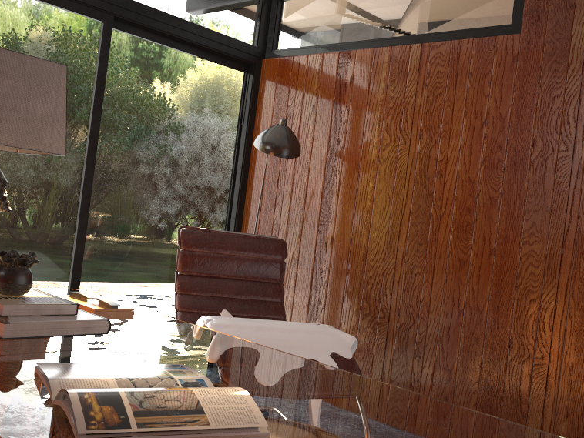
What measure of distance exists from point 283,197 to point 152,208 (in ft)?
2.54

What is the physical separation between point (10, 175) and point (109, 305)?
5.04 ft

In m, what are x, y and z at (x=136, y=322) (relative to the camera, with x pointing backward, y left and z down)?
(-1.97, 0.45, 0.30)

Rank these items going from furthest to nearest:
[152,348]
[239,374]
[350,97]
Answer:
[350,97] → [152,348] → [239,374]

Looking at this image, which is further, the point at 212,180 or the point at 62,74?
the point at 212,180

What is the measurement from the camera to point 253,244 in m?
3.58

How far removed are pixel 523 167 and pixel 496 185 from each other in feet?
0.49

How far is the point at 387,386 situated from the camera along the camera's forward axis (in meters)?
1.55

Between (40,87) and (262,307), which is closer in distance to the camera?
(40,87)

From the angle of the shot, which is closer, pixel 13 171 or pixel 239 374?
pixel 239 374

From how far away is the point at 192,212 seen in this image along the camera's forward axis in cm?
408

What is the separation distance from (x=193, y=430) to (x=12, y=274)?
889 millimetres

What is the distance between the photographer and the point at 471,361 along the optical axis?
3.20 meters

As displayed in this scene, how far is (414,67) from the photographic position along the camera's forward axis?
11.6ft

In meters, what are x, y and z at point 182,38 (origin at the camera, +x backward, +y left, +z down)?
(-3.83, 0.62, -1.02)

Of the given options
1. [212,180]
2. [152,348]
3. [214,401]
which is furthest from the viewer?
[212,180]

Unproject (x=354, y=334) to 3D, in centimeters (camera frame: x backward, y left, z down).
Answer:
(-365, -33, 62)

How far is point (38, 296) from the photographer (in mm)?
1778

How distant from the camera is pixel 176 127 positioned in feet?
12.9

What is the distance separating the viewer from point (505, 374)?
121 inches

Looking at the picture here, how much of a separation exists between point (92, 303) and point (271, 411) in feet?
3.08

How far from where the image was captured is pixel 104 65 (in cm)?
350

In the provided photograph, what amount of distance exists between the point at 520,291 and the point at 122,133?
217 cm
